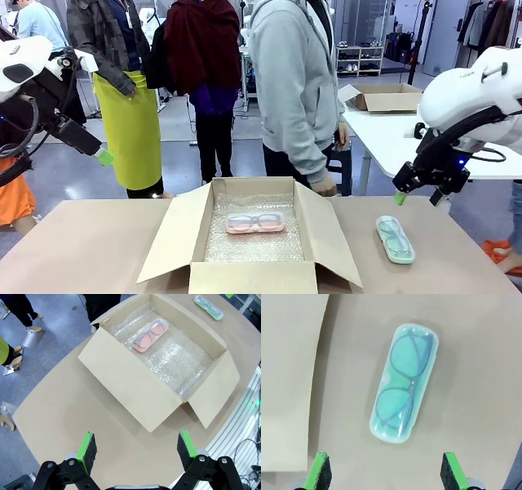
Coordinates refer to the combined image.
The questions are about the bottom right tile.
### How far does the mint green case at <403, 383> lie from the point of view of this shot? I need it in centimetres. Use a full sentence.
The camera sees the mint green case at <403, 383> at a depth of 25.9 cm.

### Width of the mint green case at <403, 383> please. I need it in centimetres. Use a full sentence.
The mint green case at <403, 383> measures 6.0 cm across.

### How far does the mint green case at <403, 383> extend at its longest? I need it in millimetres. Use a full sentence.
Physically, the mint green case at <403, 383> is about 164 mm in length.

